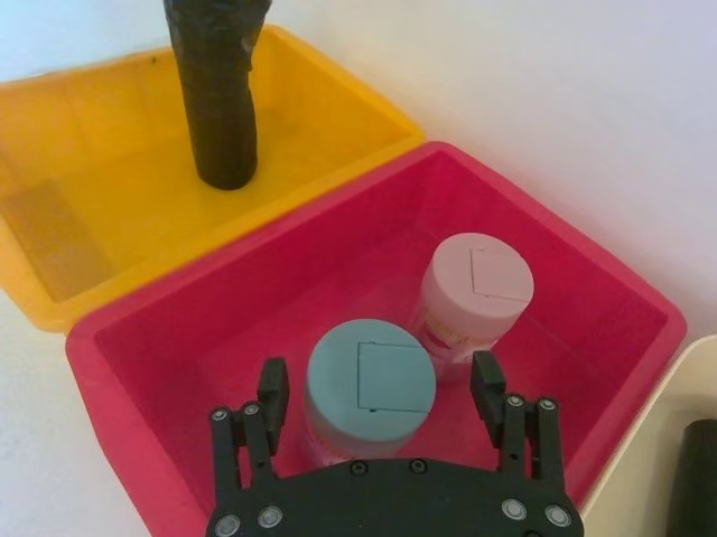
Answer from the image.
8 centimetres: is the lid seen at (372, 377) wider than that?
No.
